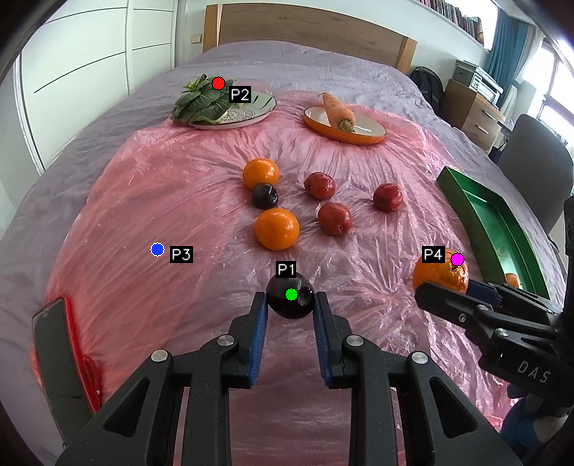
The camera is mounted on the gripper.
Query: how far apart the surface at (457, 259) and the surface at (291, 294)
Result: Roughly 11.4 centimetres.
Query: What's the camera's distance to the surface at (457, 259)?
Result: It's 11.6 centimetres away.
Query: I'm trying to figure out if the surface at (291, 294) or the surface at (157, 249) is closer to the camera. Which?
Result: The surface at (291, 294) is nearer the lens.
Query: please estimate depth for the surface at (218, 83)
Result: It's 29.7 centimetres away.
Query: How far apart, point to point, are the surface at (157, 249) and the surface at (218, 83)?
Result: Best guess: 31.3 centimetres.
